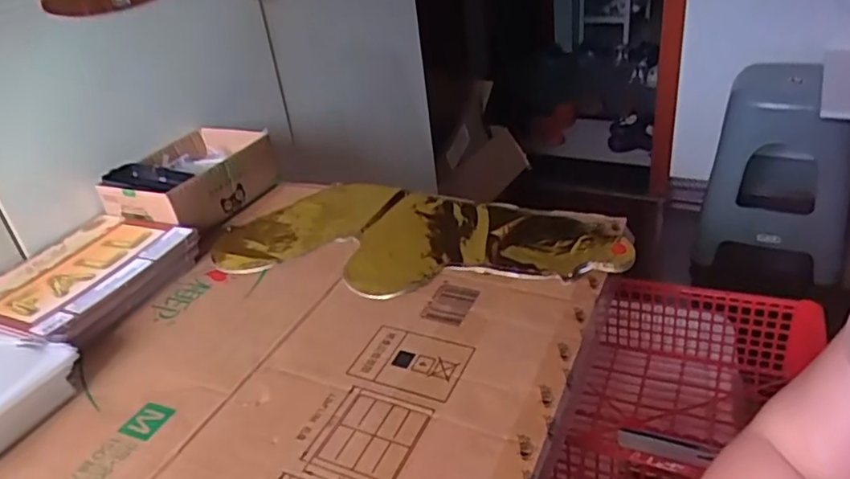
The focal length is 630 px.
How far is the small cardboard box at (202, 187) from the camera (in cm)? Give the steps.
Opposite edges: (107, 213), (268, 135)
Physical size ≈ 23.3 cm
Apparent size = √((268 − 107)² + (213 − 135)²) = 179 px
Distance from the camera = focal length × physical size / apparent size = 630 × 23.3 / 179 = 82.0 cm
